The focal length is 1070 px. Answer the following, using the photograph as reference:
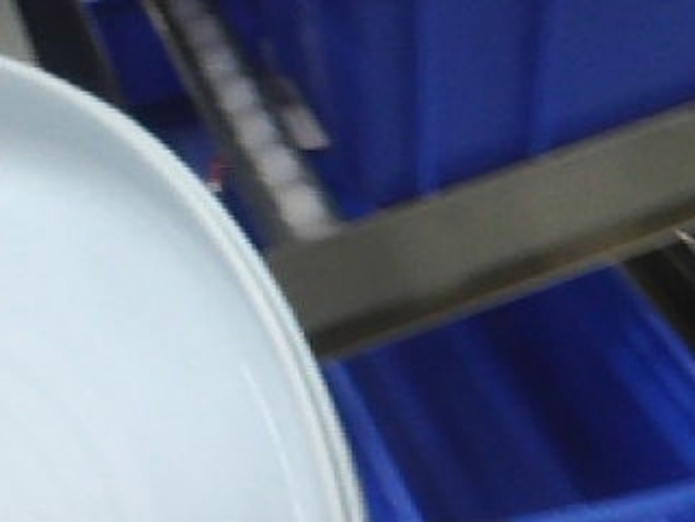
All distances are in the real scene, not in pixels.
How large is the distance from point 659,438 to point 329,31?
22.32 inches

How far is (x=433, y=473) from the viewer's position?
1.036m

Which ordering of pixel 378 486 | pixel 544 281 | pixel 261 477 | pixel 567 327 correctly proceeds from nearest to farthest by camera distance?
pixel 261 477 → pixel 544 281 → pixel 378 486 → pixel 567 327

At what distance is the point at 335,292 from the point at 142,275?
46.2 cm

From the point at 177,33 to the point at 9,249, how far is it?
0.587m

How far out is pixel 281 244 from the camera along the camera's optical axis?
594 millimetres

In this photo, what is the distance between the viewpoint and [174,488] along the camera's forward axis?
0.462 ft

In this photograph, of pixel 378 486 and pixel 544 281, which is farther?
pixel 378 486

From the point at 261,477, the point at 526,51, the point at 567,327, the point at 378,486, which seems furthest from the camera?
the point at 567,327

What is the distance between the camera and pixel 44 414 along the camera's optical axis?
150 mm

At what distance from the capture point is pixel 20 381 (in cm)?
15.2

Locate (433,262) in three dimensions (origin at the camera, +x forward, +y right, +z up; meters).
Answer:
(0.613, 0.049, -0.001)

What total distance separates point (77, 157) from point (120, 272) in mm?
19

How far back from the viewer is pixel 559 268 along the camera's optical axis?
67.8 cm

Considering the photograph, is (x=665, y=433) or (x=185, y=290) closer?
(x=185, y=290)

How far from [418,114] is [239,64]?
0.594 ft

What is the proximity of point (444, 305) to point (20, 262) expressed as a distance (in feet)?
1.605

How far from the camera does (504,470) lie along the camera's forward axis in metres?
1.043

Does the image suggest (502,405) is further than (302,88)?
Yes

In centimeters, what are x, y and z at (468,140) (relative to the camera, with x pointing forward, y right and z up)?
(58.5, 6.5, 6.5)

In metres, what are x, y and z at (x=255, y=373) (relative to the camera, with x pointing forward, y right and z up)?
(0.144, -0.012, -0.015)

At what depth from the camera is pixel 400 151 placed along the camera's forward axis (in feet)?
1.865

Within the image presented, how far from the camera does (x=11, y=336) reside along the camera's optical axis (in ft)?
0.505
